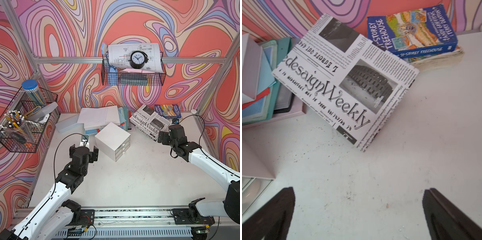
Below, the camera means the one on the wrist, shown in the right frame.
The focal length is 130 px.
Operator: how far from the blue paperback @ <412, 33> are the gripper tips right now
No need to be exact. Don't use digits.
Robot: Thirty-seven centimetres
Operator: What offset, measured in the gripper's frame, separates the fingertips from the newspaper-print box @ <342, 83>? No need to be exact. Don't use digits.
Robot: Left: four centimetres / up: three centimetres / forward: twenty-one centimetres
